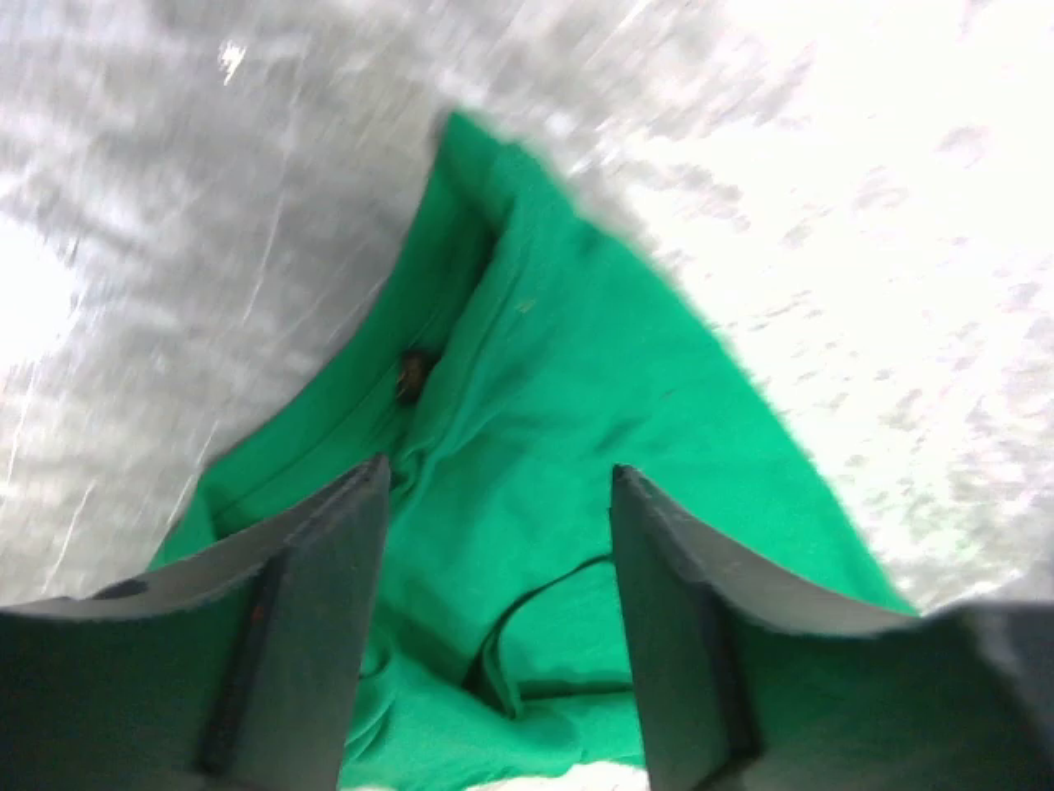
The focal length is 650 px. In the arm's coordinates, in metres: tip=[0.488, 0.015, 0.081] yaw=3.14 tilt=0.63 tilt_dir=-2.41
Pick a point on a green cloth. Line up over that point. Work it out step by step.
Green cloth: pixel (577, 369)
Going straight down, the gripper lands at: (429, 396)
Gap right in the image ~ 0.059 m
Gap up in the image ~ -0.009 m (measured in the arm's xy plane; from this camera angle, the point appears above the landing spot)
Image right, in the arm's axes = (cos(yaw), sin(yaw)) = (cos(3.14), sin(3.14)) = (-1.000, 0.002)
Image up, in the arm's axes = (-sin(yaw), cos(yaw)) = (-0.002, -1.000)
Move = gap right * image right + gap up * image up = 0.059 * (-1.000, 0.002) + (-0.009) * (-0.002, -1.000) = (-0.059, 0.009) m
Goal = tip + move = (0.488, 0.015) + (-0.059, 0.009) = (0.429, 0.024) m
Length of the move = sqrt((-0.059)**2 + 0.009**2) = 0.060 m
Lined up to begin with (within 0.02 m)? 0.060 >= 0.02, so no
